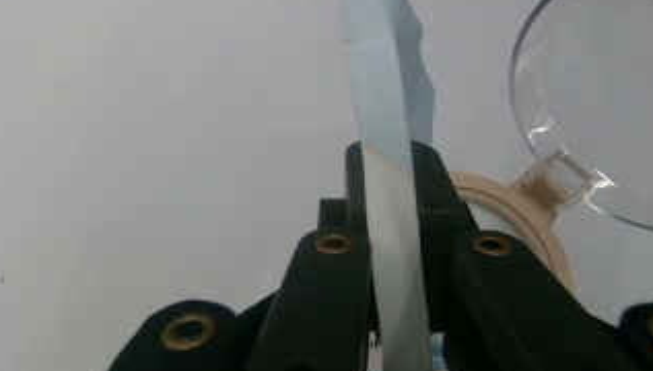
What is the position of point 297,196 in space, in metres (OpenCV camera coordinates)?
(-0.016, 0.006, 0.255)

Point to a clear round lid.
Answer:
(651, 95)

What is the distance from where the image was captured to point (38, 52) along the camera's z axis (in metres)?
0.289

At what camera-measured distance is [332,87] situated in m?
0.279

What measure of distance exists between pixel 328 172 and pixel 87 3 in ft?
0.644

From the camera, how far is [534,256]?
74mm

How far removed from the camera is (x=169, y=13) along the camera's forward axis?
298 millimetres

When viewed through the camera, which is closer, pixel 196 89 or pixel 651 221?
pixel 651 221

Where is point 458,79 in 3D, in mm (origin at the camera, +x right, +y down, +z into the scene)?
(85, -68, 282)

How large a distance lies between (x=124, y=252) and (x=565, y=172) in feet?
0.710

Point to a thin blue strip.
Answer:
(382, 73)

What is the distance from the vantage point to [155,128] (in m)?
0.270

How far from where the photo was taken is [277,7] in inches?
11.80

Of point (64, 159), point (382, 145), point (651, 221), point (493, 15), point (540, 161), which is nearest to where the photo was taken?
point (382, 145)

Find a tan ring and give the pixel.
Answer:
(528, 219)

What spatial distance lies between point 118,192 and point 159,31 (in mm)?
109

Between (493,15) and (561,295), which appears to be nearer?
(561,295)

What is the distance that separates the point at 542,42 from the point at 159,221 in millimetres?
209

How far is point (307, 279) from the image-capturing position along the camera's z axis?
0.070 m

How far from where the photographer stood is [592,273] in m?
0.240
